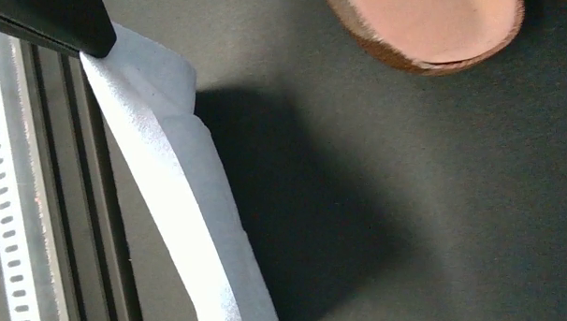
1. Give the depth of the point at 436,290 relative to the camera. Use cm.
15.3 centimetres
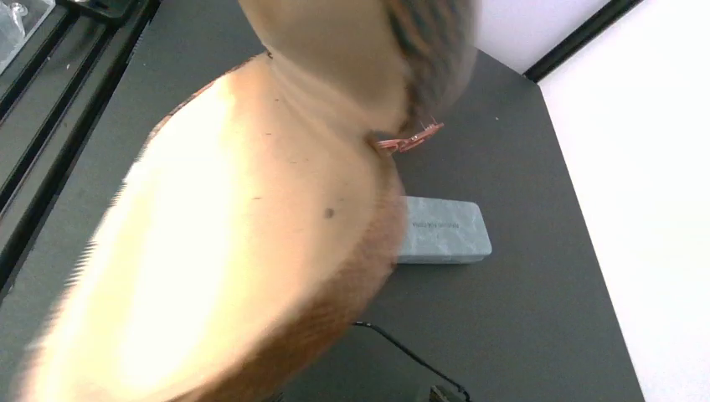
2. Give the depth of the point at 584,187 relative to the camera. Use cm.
66.1 centimetres
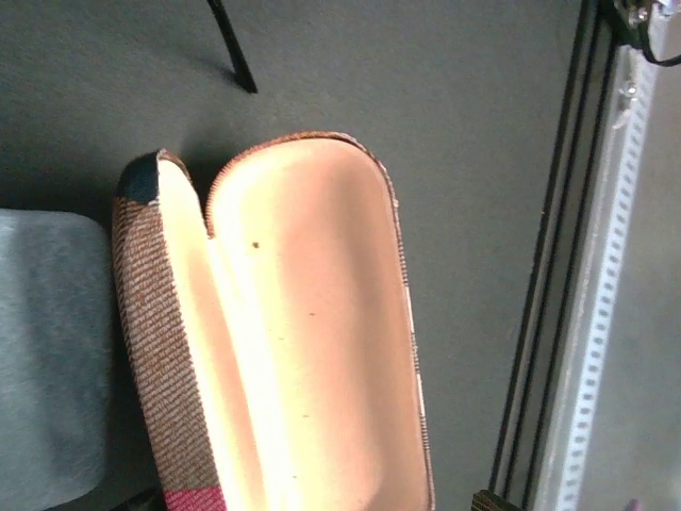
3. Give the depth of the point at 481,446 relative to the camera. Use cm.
27.3 centimetres
